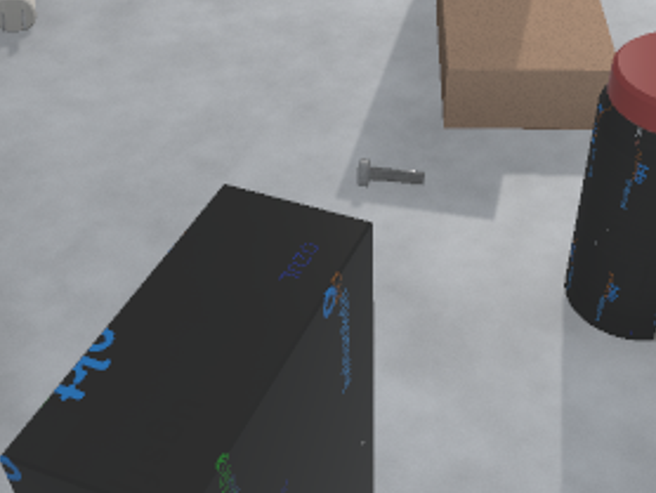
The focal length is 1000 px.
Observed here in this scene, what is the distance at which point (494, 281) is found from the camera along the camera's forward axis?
0.494 m

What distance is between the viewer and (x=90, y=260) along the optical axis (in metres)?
0.515

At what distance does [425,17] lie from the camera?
69.1cm

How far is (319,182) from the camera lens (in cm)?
55.8

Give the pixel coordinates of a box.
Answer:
(218,491)

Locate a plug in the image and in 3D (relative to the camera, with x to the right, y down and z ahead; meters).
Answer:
(12, 1), at (-0.201, -0.155, 0.673)

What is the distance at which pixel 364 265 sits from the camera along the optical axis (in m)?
0.260

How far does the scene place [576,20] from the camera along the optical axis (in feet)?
1.984
